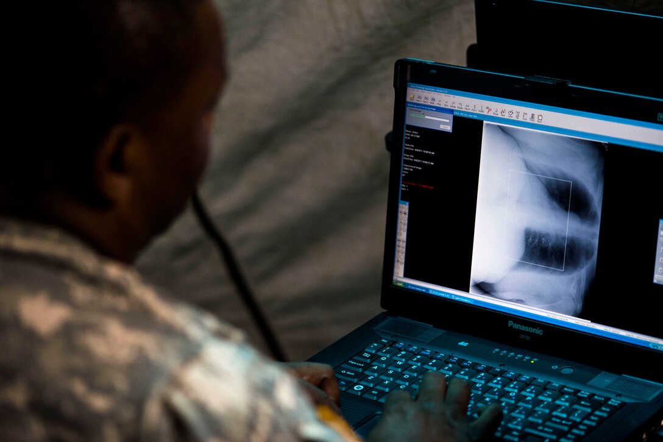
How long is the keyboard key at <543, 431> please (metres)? 0.04
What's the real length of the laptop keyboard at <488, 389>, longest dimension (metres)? 0.26
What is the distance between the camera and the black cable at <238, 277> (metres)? 1.82
